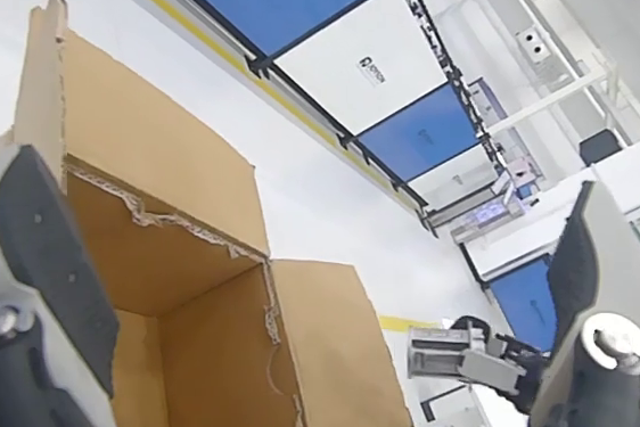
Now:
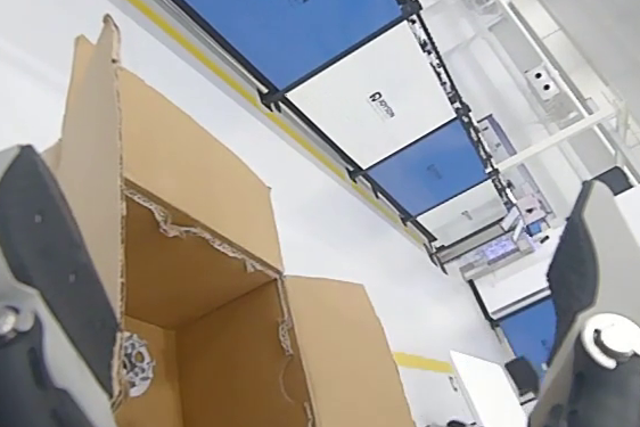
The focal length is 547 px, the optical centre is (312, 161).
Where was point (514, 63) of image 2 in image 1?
[505, 25]
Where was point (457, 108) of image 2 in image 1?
[448, 72]
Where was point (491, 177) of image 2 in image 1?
[482, 141]
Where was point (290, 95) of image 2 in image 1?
[279, 61]
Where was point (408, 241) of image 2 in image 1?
[399, 207]
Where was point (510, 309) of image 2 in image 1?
[501, 271]
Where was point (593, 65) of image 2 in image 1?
[585, 26]
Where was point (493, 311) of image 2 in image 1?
[484, 273]
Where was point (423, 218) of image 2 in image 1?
[414, 183]
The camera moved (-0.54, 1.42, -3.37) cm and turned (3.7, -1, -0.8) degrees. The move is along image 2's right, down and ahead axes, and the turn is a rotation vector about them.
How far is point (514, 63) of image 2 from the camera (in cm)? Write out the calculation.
Match in image 1: (505, 25)
Lens distortion: small
Corrected for the turn = (505, 25) rotated by (-3.7, 1, 0.8) degrees = (515, 64)
Shift in x = 515 − 514 = 1 px, too small to triangulate
Estimated depth ≈ 727.2 cm
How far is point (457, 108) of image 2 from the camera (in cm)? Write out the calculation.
Match in image 1: (448, 72)
Lens distortion: small
Corrected for the turn = (448, 72) rotated by (-3.7, 1, 0.8) degrees = (458, 110)
Shift in y = 110 − 108 = 2 px, too small to triangulate
Estimated depth ≈ 410.0 cm
